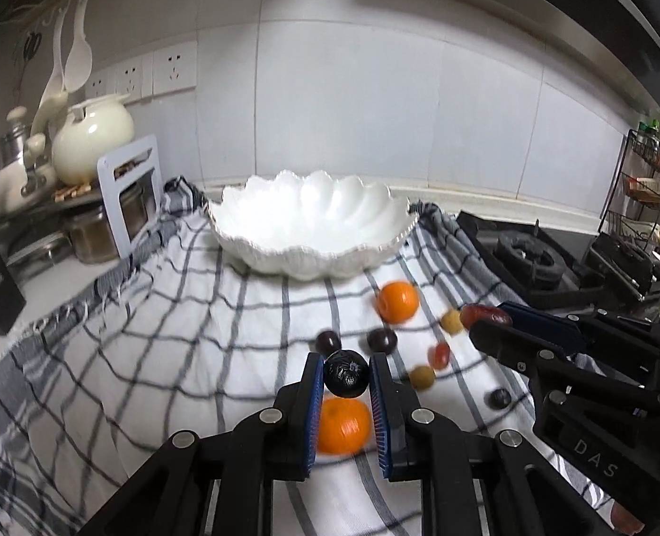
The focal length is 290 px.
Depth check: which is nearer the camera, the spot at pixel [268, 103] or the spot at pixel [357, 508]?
The spot at pixel [357, 508].
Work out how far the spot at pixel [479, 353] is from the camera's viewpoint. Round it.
10 in.
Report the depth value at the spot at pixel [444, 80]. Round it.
17 in.
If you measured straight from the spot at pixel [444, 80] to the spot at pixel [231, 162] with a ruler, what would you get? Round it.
17 in.
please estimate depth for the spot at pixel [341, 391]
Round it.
4 in.
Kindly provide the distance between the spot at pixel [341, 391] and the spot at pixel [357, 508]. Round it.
4 in.
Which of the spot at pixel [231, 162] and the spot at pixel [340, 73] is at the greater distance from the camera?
The spot at pixel [231, 162].
